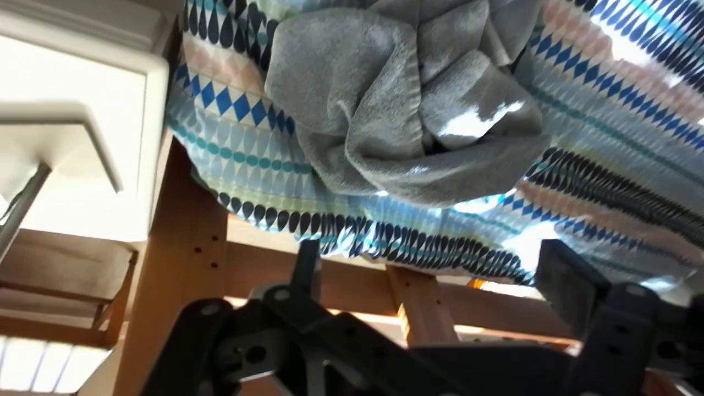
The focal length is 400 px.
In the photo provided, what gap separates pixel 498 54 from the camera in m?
0.523

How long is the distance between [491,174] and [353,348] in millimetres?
595

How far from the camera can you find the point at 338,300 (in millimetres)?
831

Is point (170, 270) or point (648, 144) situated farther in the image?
point (648, 144)

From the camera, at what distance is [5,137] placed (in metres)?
0.539

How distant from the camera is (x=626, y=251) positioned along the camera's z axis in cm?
94.5

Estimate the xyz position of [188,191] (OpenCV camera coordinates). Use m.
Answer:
(-0.327, -0.019, 0.792)

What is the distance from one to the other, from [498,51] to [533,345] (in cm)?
50.1

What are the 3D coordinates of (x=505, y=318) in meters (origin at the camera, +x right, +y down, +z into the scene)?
(0.371, 0.290, 0.995)

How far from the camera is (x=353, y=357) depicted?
0.084 m

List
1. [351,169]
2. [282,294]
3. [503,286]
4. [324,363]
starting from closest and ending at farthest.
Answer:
[324,363], [282,294], [351,169], [503,286]

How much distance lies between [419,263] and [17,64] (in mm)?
708

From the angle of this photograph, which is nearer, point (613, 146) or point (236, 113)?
point (236, 113)

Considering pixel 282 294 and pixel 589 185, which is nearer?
pixel 282 294

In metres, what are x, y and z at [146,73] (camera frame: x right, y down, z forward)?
(-0.260, -0.158, 0.504)

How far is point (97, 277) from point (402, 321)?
1524 mm

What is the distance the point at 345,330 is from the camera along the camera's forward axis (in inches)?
3.65

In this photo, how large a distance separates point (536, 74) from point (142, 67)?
554 mm

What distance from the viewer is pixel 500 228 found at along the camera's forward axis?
84.2cm

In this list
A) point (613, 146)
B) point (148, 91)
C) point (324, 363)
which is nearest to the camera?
point (324, 363)

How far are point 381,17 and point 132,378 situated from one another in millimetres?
549

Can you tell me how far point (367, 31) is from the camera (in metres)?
0.454

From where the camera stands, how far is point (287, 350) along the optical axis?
0.115 meters
